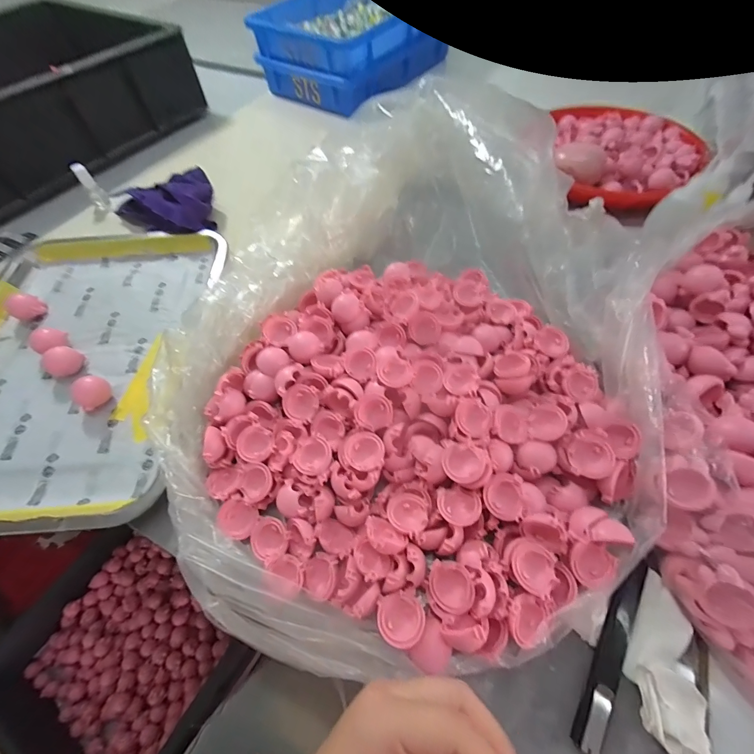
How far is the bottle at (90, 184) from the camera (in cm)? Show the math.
Opposite edges: (76, 163), (107, 211)
True span ≈ 8.3 cm
Span in pixels = √((107 - 76)² + (211 - 163)²) = 57 px
Focal length ≈ 360 px
Distance from the camera = focal length · true span / span in pixels = 360 · 8.3 / 57 = 52.4 cm
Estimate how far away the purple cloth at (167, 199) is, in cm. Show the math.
Opposite edges: (116, 211), (213, 197)
True span ≈ 13.1 cm
Span in pixels = √((213 - 116)² + (211 - 197)²) = 98 px
Distance from the camera = focal length · true span / span in pixels = 360 · 13.1 / 98 = 48.1 cm
